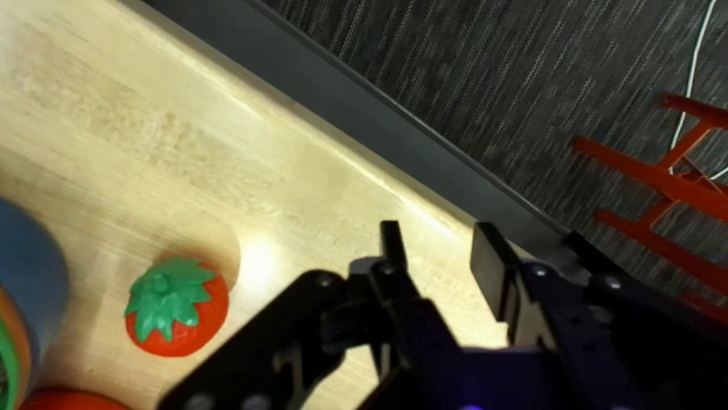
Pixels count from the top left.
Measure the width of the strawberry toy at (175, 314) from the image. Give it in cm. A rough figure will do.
about 4 cm
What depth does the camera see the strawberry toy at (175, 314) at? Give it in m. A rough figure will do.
about 0.18 m
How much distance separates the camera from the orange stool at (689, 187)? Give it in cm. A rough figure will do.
about 92 cm
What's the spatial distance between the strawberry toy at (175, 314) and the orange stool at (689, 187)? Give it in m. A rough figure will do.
about 1.09 m
